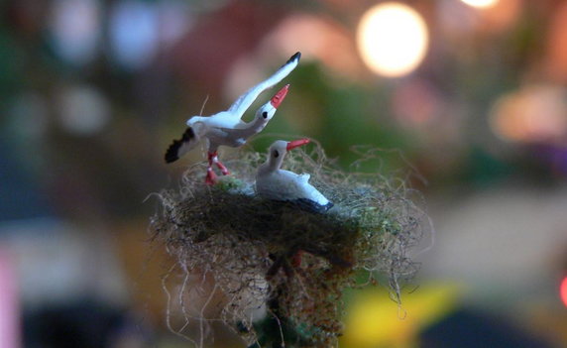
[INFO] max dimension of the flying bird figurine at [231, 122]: 22 millimetres
